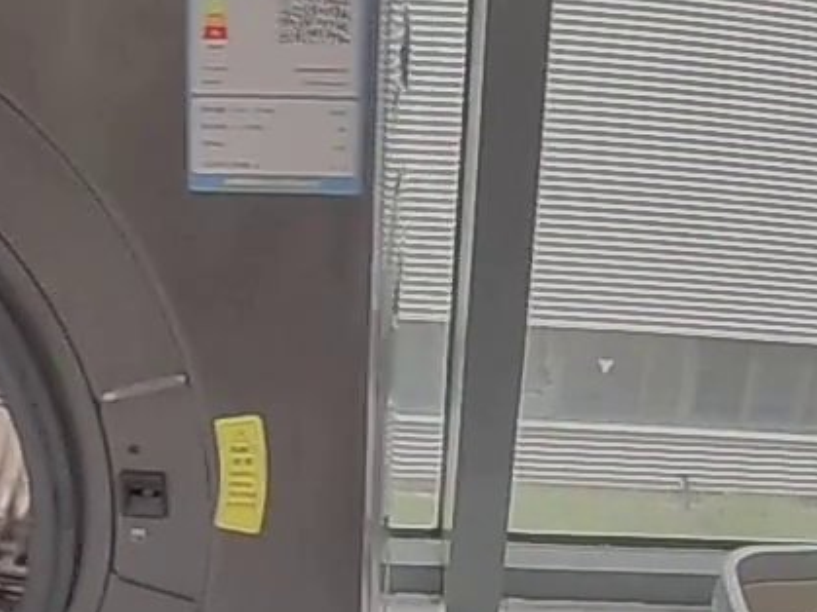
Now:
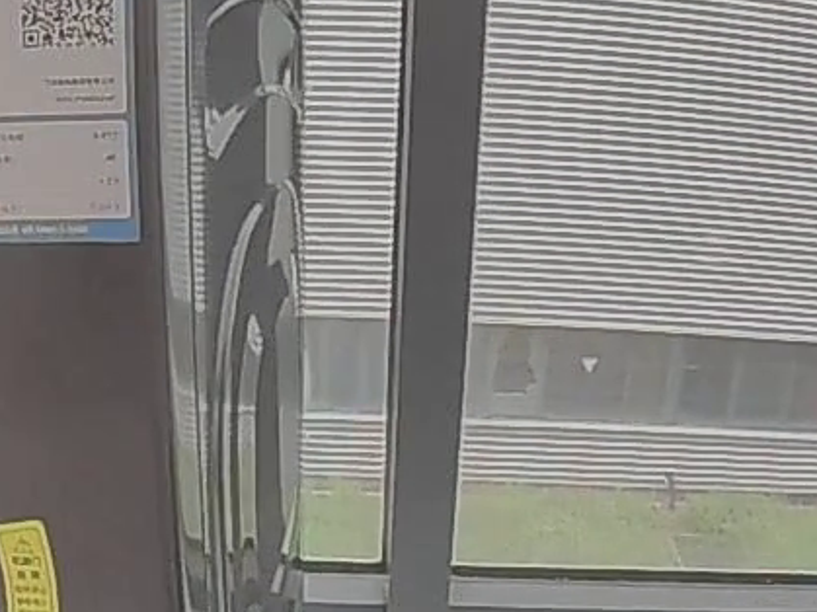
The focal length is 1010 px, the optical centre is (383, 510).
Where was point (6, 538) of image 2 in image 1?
[227, 430]
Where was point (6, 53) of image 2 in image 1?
[263, 46]
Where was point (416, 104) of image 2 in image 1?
[485, 104]
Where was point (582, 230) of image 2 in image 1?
[605, 229]
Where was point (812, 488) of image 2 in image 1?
out of view
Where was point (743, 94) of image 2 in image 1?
[775, 99]
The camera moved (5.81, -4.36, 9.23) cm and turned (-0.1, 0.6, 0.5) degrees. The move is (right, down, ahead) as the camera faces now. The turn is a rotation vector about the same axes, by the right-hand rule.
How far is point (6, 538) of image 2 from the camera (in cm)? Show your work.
Same point in image 1: (227, 430)
Lens distortion: too large to triangulate
Estimated depth ≈ 33.5 cm
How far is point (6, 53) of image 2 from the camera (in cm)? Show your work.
Same point in image 1: (263, 46)
Lens distortion: too large to triangulate
Estimated depth ≈ 26.7 cm
